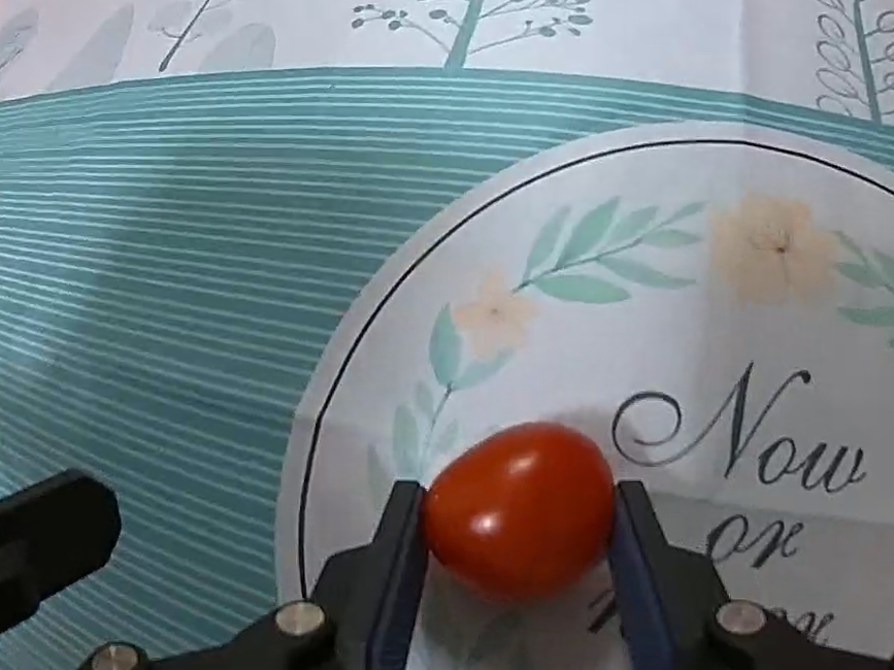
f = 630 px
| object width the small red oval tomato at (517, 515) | 1.4 inches |
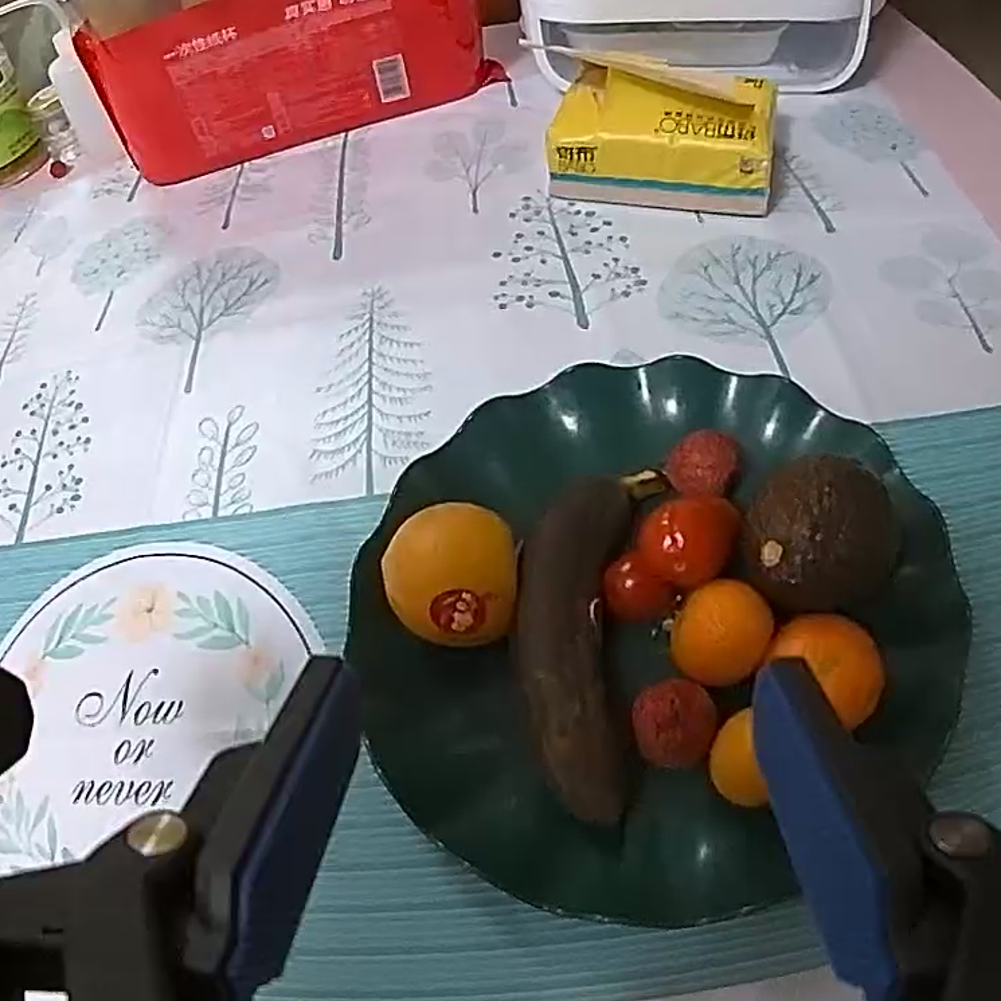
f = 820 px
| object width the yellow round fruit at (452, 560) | 1.9 inches |
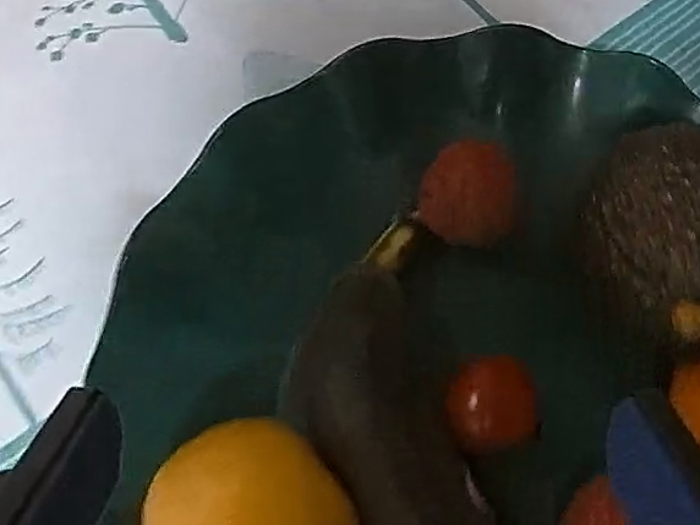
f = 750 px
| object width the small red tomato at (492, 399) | 0.9 inches |
